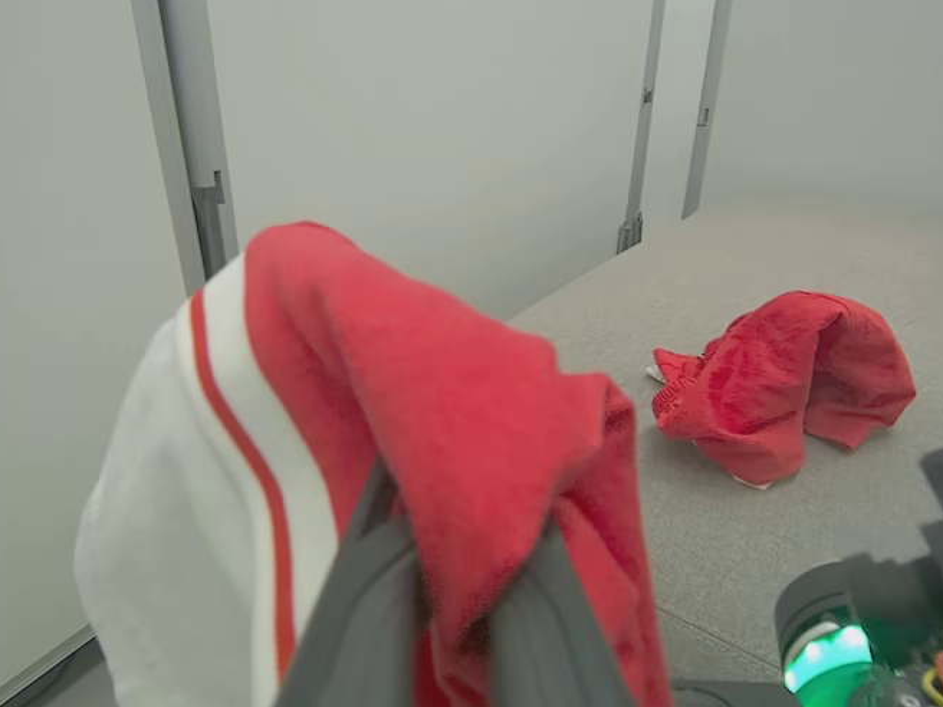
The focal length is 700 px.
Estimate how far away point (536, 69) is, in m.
1.140
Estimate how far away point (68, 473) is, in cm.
67.5
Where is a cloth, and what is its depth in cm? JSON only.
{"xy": [802, 372], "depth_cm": 46.3}
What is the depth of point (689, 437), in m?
0.484
